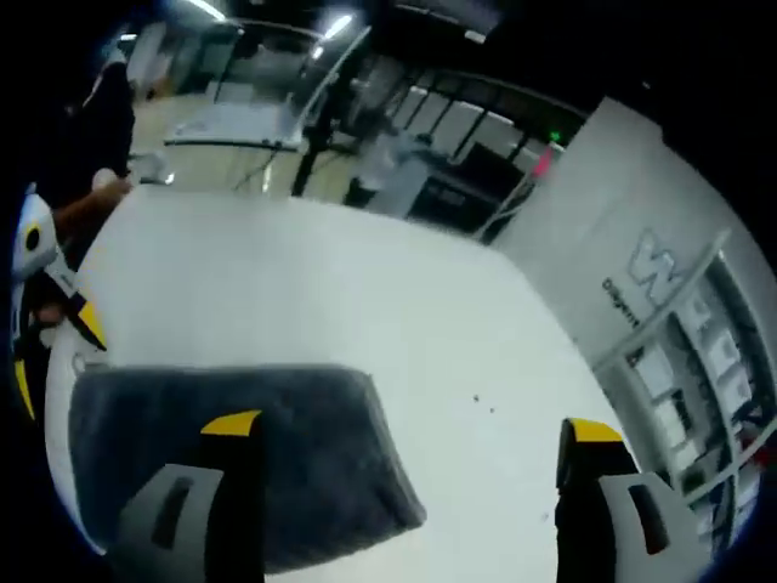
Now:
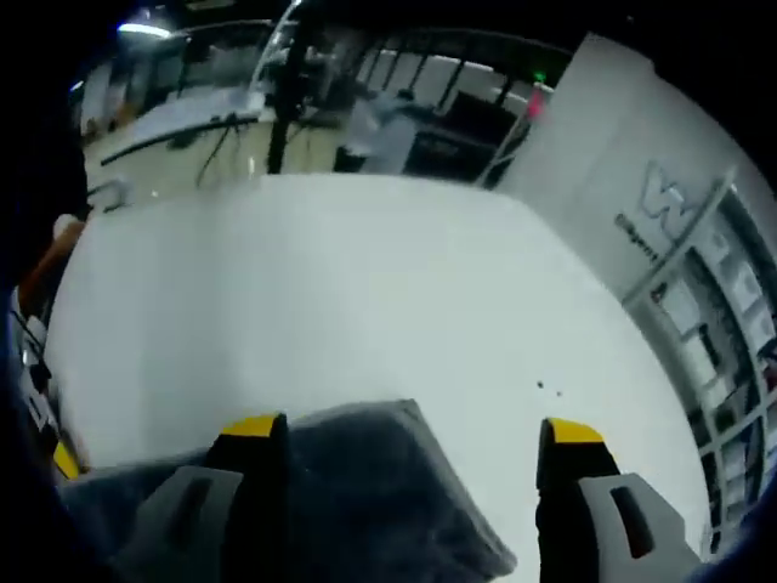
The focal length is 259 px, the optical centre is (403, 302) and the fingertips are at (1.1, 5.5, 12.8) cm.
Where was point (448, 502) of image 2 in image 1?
[378, 448]
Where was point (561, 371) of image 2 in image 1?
[505, 394]
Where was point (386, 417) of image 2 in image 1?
[345, 374]
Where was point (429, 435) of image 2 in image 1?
[375, 397]
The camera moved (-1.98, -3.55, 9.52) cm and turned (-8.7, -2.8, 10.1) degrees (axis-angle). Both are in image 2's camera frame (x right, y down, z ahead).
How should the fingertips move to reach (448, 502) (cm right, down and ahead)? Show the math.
Match in image 1: (378, 448)
Lens distortion: too large to triangulate
Estimated depth ≈ 14.6 cm
Right of the camera ≈ 3.3 cm
Down from the camera ≈ 14.6 cm
Offset = (right, down, depth) − fingertips = (3.3, 14.6, 14.6) − (1.1, 5.5, 12.8) = (2.2, 9.1, 1.8) cm
If I closed now, would that point be between the fingertips? no
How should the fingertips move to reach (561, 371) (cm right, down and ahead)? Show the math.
Match in image 1: (505, 394)
Lens distortion: too large to triangulate
Estimated depth ≈ 29.7 cm
Right of the camera ≈ 21.5 cm
Down from the camera ≈ 9.3 cm
Offset = (right, down, depth) − fingertips = (21.5, 9.3, 29.7) − (1.1, 5.5, 12.8) = (20.4, 3.8, 16.9) cm
If I closed now, would that point be between the fingertips? no
